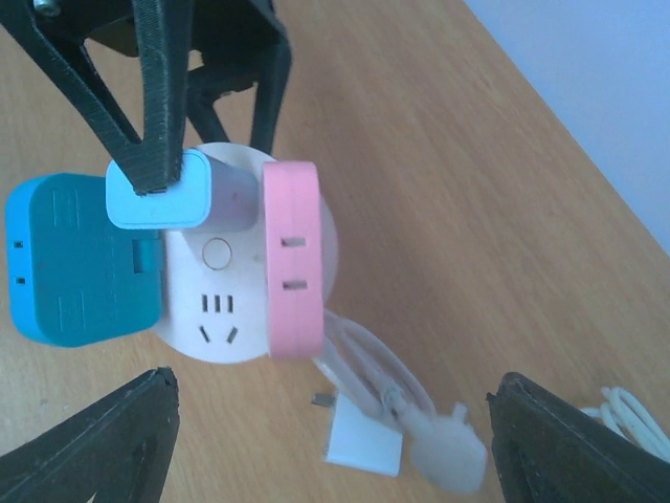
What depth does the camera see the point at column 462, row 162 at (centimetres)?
~45cm.
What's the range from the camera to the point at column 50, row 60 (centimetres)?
~13cm.
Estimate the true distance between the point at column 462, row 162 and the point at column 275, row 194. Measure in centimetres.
~38cm.
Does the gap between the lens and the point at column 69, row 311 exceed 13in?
No.
